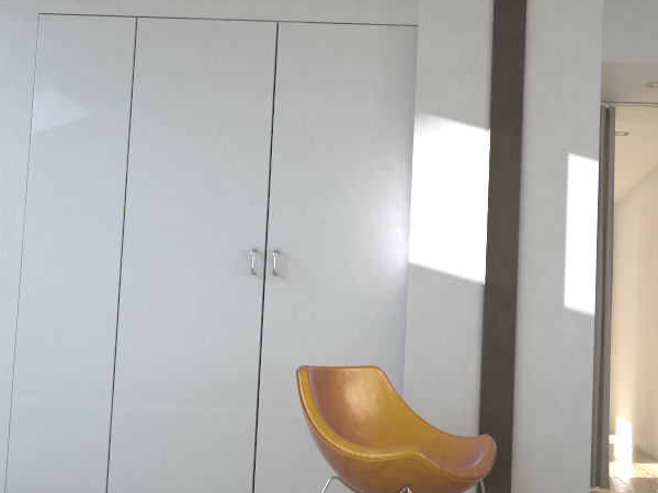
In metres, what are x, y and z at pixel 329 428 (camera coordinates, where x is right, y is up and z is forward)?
(0.00, -0.63, 3.35)

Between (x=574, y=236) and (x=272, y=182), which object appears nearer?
(x=574, y=236)

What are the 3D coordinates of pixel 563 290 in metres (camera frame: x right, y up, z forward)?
(0.99, -0.19, 4.05)

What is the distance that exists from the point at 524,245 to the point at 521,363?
19.7 inches

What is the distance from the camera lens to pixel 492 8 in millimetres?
4213

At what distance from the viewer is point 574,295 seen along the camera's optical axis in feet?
13.3

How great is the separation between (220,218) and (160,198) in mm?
287

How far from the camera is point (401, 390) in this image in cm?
425

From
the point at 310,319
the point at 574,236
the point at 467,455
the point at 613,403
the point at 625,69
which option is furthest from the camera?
the point at 613,403

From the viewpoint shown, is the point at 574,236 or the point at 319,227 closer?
the point at 574,236

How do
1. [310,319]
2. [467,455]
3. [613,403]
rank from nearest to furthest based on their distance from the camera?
1. [467,455]
2. [310,319]
3. [613,403]

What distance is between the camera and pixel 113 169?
4524 millimetres

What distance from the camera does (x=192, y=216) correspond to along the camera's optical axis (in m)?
4.45

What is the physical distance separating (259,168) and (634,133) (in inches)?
124

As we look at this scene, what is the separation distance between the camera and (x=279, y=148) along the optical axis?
443 cm

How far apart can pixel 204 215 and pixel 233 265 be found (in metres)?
0.26

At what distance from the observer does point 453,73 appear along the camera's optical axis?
421 cm

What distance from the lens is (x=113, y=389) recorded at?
4434mm

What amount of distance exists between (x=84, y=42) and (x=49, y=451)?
6.04ft

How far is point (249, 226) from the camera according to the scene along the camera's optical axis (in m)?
4.42

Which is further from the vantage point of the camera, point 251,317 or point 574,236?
point 251,317

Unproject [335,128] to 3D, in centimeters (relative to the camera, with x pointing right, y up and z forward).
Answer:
(3, 53, 441)

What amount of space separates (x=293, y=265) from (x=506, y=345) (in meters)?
1.01
